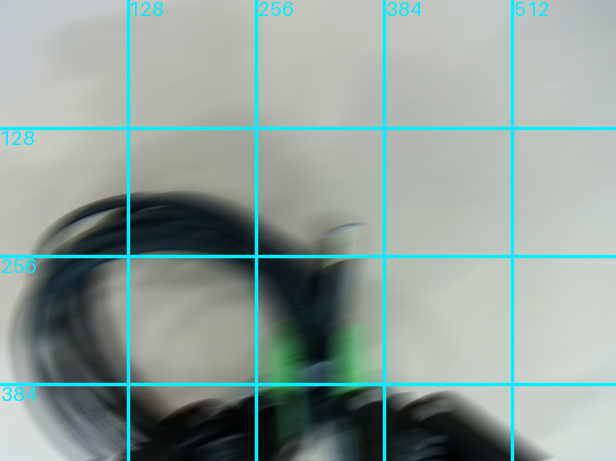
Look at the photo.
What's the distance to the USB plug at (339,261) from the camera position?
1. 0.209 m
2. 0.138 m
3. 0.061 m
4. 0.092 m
2

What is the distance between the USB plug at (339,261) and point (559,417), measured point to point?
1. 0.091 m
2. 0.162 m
2

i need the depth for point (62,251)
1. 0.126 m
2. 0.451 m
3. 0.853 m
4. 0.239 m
1

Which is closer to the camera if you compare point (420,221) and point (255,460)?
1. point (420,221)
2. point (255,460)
2

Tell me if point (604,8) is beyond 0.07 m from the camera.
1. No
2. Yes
2

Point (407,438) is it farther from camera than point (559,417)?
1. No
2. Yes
1

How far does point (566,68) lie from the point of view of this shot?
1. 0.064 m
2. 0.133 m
2

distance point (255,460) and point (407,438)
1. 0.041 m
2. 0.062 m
1

